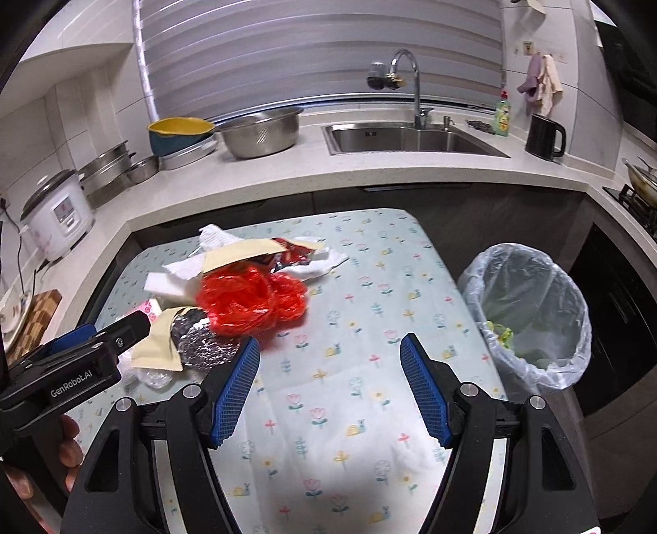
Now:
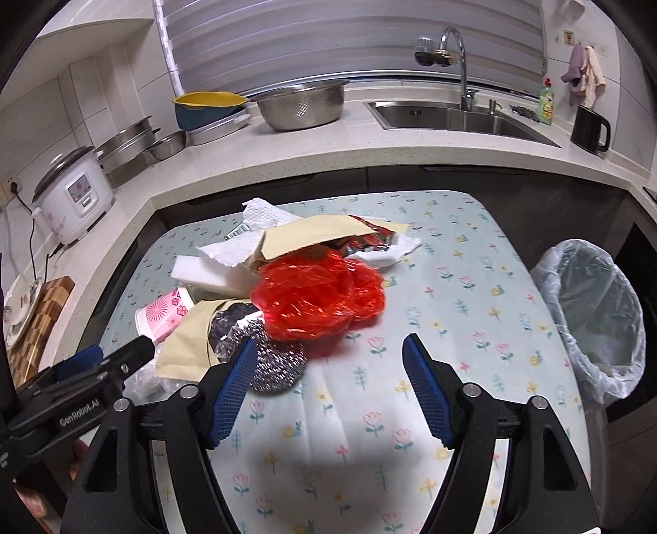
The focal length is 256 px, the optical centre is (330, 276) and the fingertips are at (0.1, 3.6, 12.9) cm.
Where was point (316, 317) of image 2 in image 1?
[242, 315]
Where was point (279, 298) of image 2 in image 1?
[215, 301]
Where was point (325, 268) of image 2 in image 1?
[244, 278]
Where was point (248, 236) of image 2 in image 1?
[201, 256]
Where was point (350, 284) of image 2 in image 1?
[270, 290]
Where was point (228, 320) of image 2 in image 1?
[187, 323]
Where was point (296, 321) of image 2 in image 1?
[229, 319]
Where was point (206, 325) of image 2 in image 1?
[169, 326]
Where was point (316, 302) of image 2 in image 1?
[243, 304]
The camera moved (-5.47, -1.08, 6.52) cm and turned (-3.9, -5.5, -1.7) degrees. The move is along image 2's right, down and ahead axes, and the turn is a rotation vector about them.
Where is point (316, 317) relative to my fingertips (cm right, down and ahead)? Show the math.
Same point in image 1: (242, 315)
Lens distortion: too large to triangulate
Estimated depth ≈ 18.8 cm
Right of the camera = (x - centre x) * depth / focal length = (316 - 330) * 18.8 / 256 = -1.0 cm
Down from the camera = (y - centre y) * depth / focal length = (317 - 276) * 18.8 / 256 = 3.0 cm
Offset = (right, down, depth) - fingertips = (-1.0, 3.0, 18.8) - (0.1, 3.6, 12.9) = (-1.1, -0.6, 5.9) cm
Between the fingers? no
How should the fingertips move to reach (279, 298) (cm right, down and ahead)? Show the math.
Same point in image 1: (215, 301)
Lens distortion: too large to triangulate
Estimated depth ≈ 18.2 cm
Right of the camera = (x - centre x) * depth / focal length = (279 - 330) * 18.2 / 256 = -3.6 cm
Down from the camera = (y - centre y) * depth / focal length = (298 - 276) * 18.2 / 256 = 1.6 cm
Offset = (right, down, depth) - fingertips = (-3.6, 1.6, 18.2) - (0.1, 3.6, 12.9) = (-3.7, -2.0, 5.3) cm
Between the fingers? no
